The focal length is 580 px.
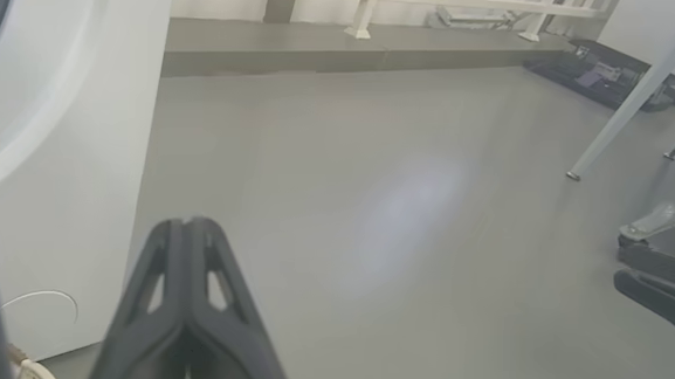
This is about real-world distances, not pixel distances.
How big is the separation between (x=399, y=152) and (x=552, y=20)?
112.5 centimetres

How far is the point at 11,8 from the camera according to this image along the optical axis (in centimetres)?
37.2

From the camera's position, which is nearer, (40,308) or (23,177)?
(23,177)

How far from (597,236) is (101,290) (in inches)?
40.08

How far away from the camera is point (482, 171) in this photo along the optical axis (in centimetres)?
138.2

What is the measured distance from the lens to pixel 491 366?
34.62 inches

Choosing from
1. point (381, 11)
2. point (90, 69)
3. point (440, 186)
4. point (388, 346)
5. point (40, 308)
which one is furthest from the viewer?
point (381, 11)

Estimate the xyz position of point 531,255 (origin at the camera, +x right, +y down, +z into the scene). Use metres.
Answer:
(0.335, 0.114, 1.153)

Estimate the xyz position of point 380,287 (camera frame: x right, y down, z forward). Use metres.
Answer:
(0.061, 0.146, 0.937)

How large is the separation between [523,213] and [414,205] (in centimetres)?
24.2

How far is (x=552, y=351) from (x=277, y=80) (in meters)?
0.88

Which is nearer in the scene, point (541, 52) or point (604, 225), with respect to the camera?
point (604, 225)

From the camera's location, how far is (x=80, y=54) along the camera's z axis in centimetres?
42.4

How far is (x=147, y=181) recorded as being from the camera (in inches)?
37.67

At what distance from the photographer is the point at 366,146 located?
4.322ft

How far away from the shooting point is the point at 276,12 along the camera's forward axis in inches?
65.57

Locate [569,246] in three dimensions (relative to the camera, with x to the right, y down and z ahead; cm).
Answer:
(42.3, 10.2, 122.7)

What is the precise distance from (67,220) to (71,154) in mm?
72

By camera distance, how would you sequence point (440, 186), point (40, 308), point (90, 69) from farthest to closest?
1. point (440, 186)
2. point (40, 308)
3. point (90, 69)

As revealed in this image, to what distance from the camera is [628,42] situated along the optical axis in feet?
7.40

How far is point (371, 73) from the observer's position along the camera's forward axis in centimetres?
172.5

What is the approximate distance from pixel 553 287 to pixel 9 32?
0.96 meters

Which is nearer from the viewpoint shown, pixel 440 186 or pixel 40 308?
pixel 40 308
